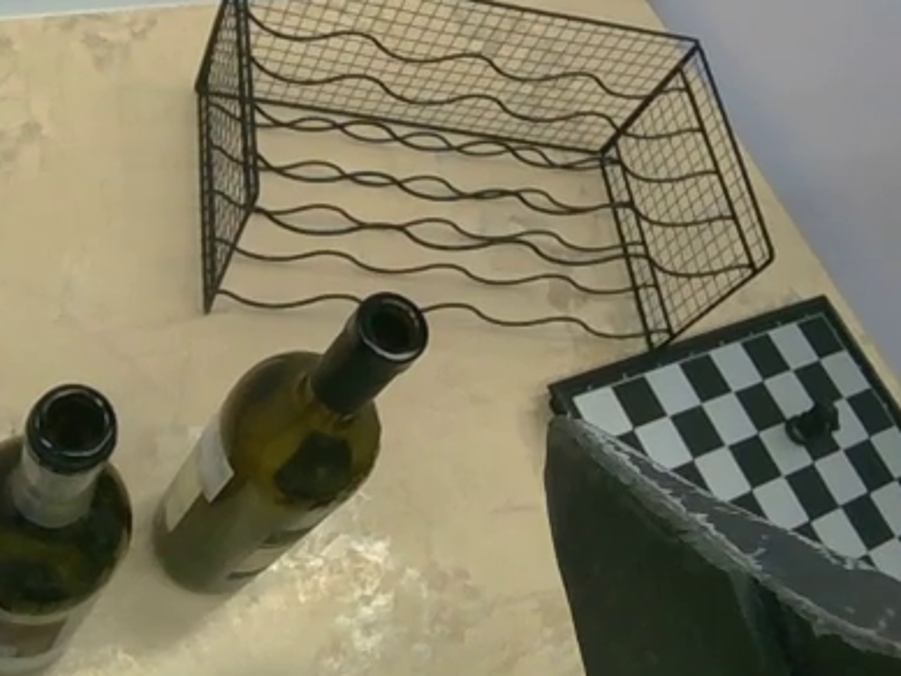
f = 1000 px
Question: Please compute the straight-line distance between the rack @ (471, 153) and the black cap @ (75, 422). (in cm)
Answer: 58.1 cm

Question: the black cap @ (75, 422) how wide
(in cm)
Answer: 2.8 cm

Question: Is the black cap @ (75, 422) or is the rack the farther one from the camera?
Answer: The rack

